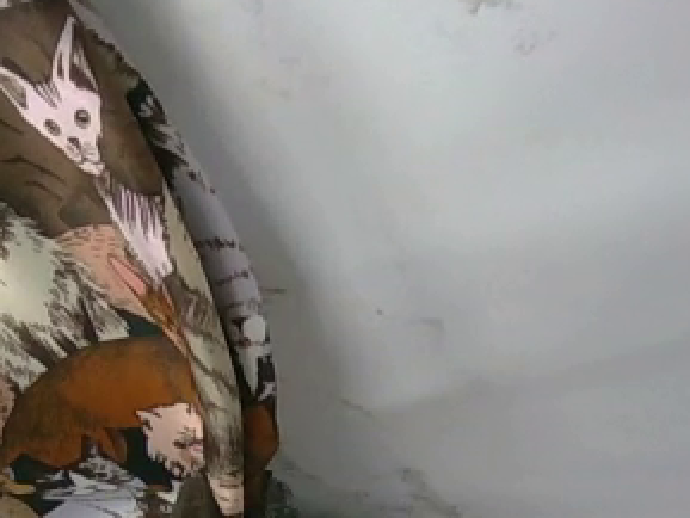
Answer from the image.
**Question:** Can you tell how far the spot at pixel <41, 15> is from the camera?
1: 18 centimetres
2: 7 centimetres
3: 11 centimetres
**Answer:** 3

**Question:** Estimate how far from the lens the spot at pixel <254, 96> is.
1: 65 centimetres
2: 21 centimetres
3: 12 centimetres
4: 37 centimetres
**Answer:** 3

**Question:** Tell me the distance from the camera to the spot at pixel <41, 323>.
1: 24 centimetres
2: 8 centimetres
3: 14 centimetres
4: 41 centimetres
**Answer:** 3

